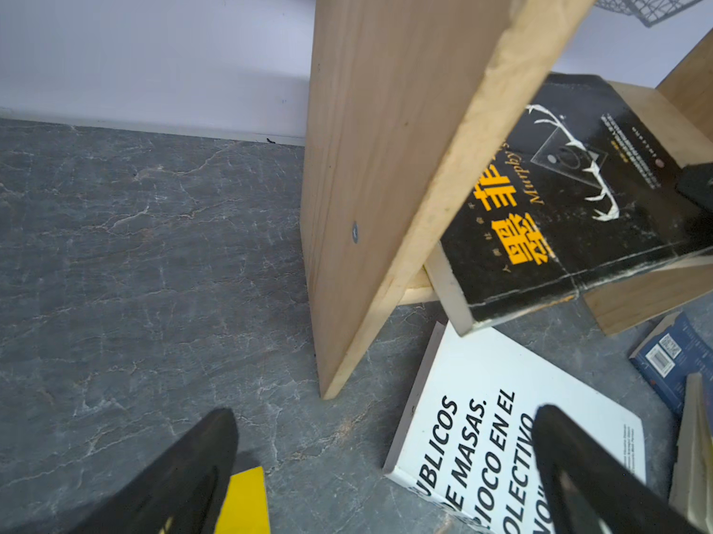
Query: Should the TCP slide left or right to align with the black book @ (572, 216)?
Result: right
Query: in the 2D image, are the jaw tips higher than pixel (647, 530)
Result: yes
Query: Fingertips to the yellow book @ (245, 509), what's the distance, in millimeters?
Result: approx. 218 mm
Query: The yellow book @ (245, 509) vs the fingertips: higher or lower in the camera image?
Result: lower
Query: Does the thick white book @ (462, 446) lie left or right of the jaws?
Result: right
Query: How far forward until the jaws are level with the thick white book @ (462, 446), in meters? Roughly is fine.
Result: approx. 0.11 m
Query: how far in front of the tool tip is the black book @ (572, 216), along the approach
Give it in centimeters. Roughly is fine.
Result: approx. 9 cm
